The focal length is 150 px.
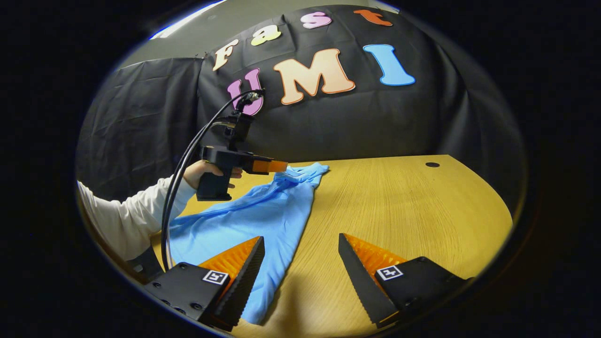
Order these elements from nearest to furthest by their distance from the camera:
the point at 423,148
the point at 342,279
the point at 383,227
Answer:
the point at 342,279 → the point at 383,227 → the point at 423,148

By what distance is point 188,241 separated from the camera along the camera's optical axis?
0.724ft

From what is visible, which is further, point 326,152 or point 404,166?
point 326,152

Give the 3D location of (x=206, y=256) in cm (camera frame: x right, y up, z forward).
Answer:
(-17.0, -16.8, 18.6)

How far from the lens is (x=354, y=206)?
280mm

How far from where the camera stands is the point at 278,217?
294mm

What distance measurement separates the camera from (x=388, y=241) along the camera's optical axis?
0.17m

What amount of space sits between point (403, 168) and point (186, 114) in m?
1.30

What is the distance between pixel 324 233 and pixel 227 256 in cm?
16.8

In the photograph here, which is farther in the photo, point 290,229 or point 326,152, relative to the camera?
point 326,152

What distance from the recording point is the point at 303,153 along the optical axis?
0.74 meters

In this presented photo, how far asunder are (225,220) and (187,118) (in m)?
0.98

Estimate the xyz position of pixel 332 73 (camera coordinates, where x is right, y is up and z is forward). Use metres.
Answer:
(0.138, 0.496, 0.515)

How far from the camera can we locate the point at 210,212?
1.099ft

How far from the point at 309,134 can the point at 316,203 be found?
45.3cm

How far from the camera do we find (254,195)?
405 millimetres

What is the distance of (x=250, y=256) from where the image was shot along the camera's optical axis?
9.6 centimetres

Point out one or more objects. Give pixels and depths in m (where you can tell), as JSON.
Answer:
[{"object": "black cloth wall", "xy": [141, 122]}, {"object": "white sleeve", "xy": [122, 220]}, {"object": "light blue shirt", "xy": [263, 216], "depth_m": 0.309}]
